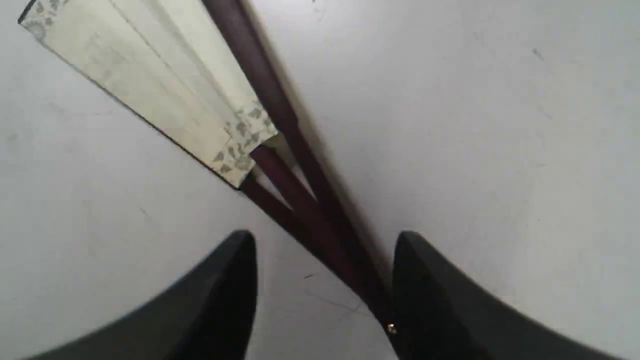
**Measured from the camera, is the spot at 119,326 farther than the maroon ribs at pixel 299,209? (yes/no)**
no

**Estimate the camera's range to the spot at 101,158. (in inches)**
11.7 inches

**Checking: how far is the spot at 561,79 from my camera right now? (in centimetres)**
21.4 centimetres

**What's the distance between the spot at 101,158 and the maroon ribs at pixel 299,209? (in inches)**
5.7 inches

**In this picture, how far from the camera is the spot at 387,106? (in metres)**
0.239 metres

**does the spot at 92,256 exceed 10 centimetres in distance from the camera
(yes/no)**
yes

